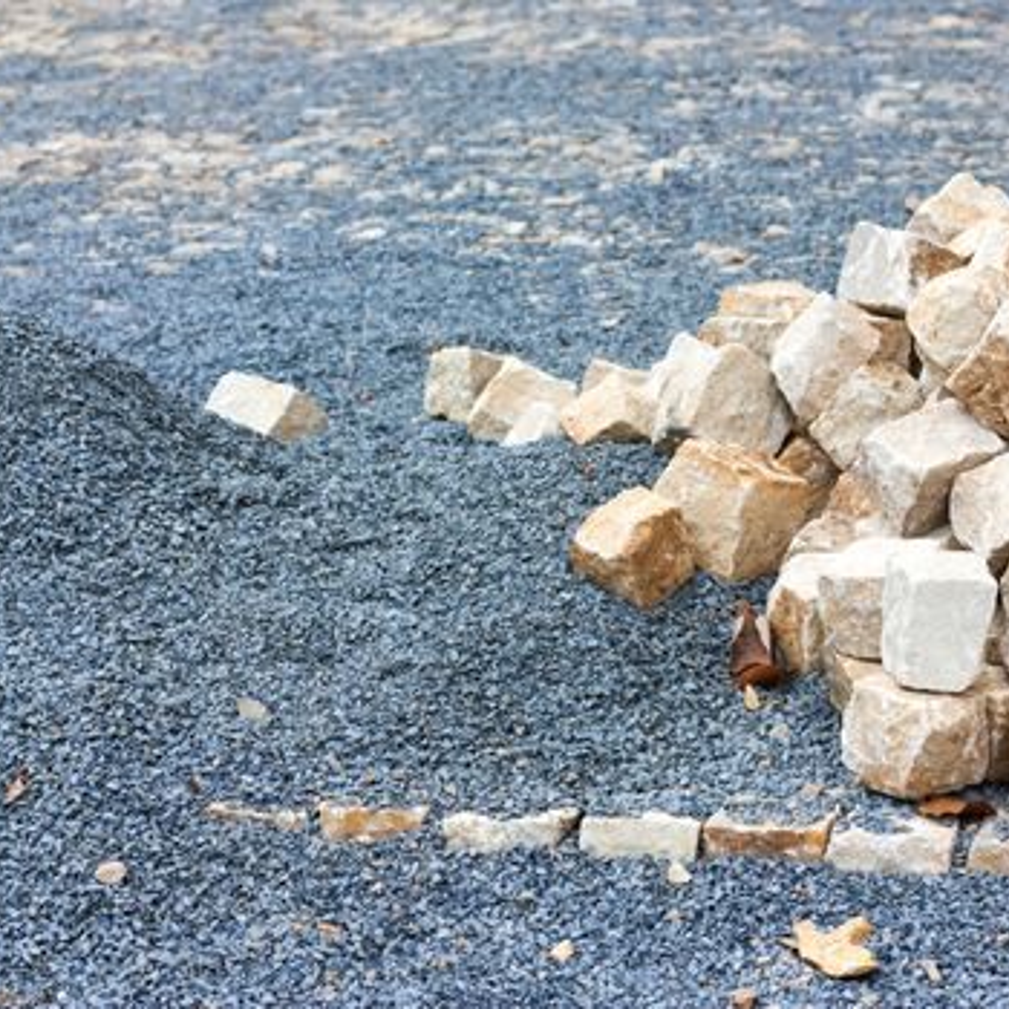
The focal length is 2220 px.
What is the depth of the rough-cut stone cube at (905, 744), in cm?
447.3
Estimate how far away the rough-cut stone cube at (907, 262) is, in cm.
548.0
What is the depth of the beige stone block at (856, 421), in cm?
528.9
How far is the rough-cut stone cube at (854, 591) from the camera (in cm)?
472.7
